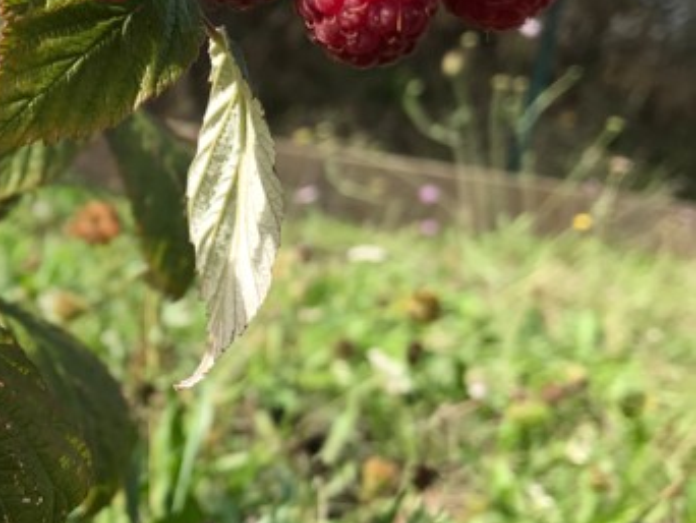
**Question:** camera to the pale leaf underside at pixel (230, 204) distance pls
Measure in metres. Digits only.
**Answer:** 0.300

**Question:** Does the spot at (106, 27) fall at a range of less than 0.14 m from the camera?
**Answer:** no

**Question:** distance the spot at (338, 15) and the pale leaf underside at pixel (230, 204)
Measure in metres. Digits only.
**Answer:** 0.040

